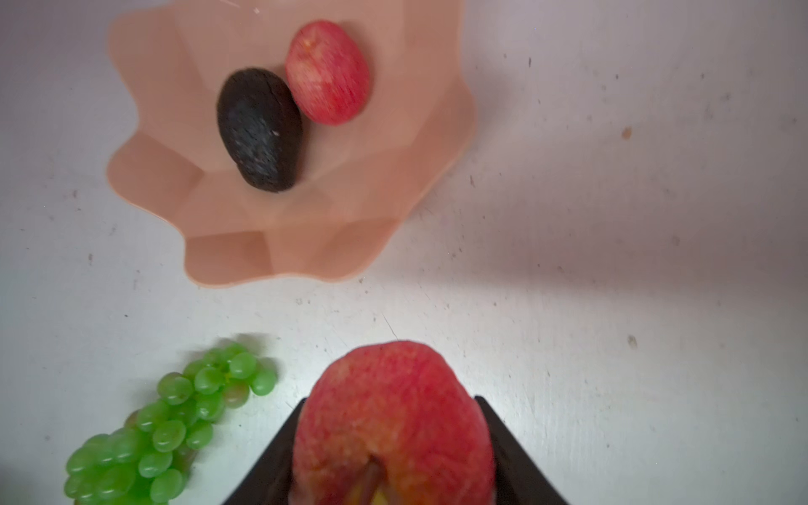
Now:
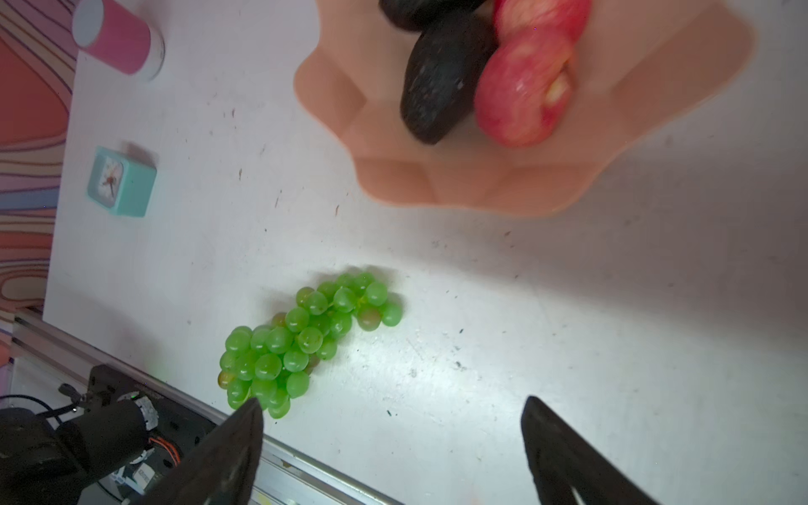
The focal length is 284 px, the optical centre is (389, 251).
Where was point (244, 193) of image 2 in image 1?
[97, 280]
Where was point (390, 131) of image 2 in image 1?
[233, 201]
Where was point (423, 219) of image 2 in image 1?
[284, 278]
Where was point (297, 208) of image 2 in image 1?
[157, 287]
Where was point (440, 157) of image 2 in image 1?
[283, 220]
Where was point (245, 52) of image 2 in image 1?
[81, 129]
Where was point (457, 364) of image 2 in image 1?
hidden
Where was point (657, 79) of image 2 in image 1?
[432, 142]
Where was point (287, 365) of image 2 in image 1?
[143, 472]
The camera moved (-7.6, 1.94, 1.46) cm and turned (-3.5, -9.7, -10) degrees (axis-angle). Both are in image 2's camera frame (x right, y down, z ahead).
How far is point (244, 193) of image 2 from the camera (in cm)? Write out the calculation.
In image 1: (97, 280)
Lens distortion: small
Corrected for the turn = (97, 280) rotated by (3.5, 9.7, 10) degrees = (183, 220)
Disparity in x = 183 - 244 = -61 px
Pixels from centre = 183 - 389 = -206 px
Depth = (focal length × move right - pixels from centre × move ahead) / disparity = (284 × (-7.6) - (-206) × 1.46) / (-61) = (-2158.4 - (-300.76)) / (-61) = -1857.64 / (-61) = 30.5 cm
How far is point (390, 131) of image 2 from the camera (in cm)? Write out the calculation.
In image 1: (233, 201)
Lens distortion: small
Corrected for the turn = (233, 201) rotated by (3.5, 9.7, 10) degrees = (300, 166)
Disparity in x = 300 - 390 = -90 px
Pixels from centre = 300 - 389 = -89 px
Depth = (focal length × move right - pixels from centre × move ahead) / disparity = (284 × (-7.6) - (-89) × 1.46) / (-90) = (-2158.4 - (-129.94)) / (-90) = -2028.46 / (-90) = 22.5 cm
